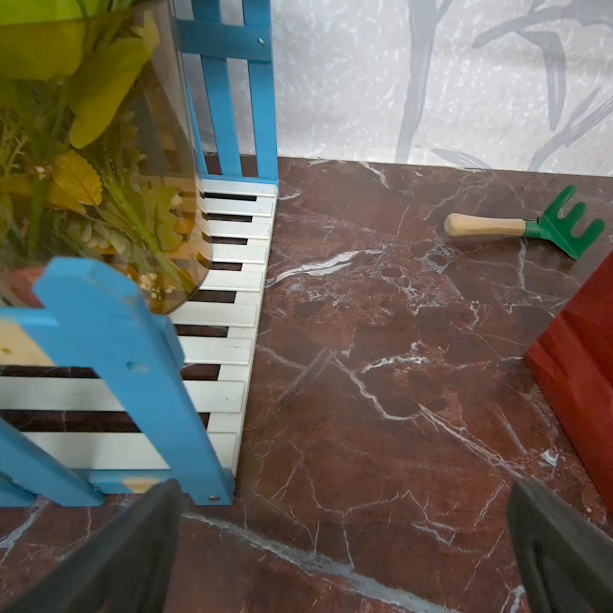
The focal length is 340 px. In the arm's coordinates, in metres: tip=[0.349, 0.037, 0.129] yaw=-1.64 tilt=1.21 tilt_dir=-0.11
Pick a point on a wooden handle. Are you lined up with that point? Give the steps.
Wooden handle: pixel (460, 224)
Spot straight below the gripper: (321, 567)
Error right in the picture ≈ 0.128 m
Error up in the picture ≈ 0.264 m
Picture right, in the arm's axes = (cos(yaw), sin(yaw)) = (cos(-1.64), sin(-1.64)) = (-0.069, -0.998)
Picture up, in the arm's axes = (-sin(yaw), cos(yaw)) = (0.998, -0.069)
Move = error right * picture right + error up * picture up = 0.128 * (-0.069, -0.998) + 0.264 * (0.998, -0.069) = (0.255, -0.146) m
Target = tip + move = (0.349, 0.037) + (0.255, -0.146) = (0.604, -0.109) m
Length of the move = sqrt(0.255^2 + (-0.146)^2) = 0.294 m
Lined up (within 0.02 m)? 0.294 >= 0.02, so no
